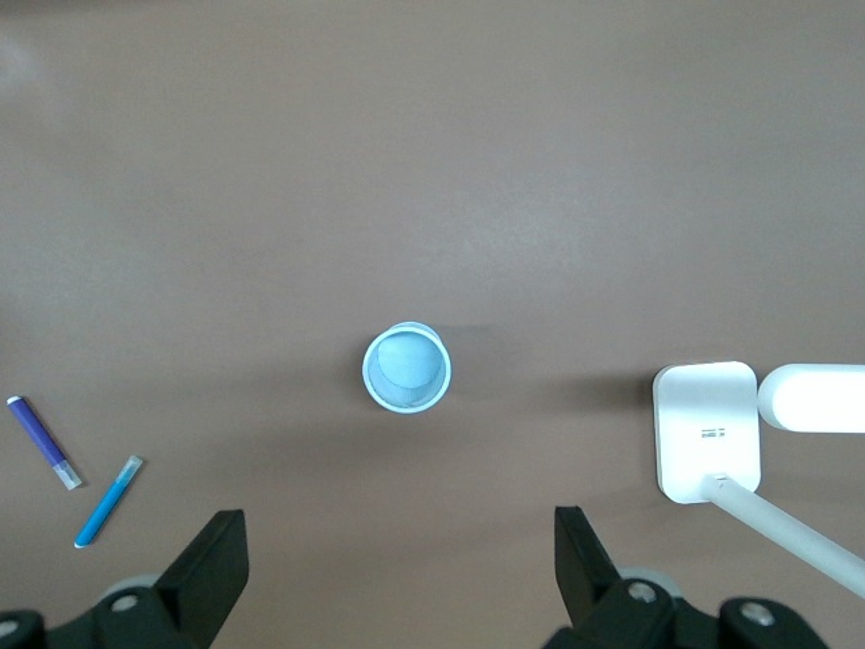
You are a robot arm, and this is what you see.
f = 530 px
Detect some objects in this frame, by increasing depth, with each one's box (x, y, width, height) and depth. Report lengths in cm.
- white desk lamp: [654, 362, 211, 236], 61.5 cm
- light blue cup: [362, 322, 89, 92], 62.6 cm
- purple marker: [7, 396, 74, 93], 63.2 cm
- blue marker: [74, 456, 69, 93], 64.2 cm

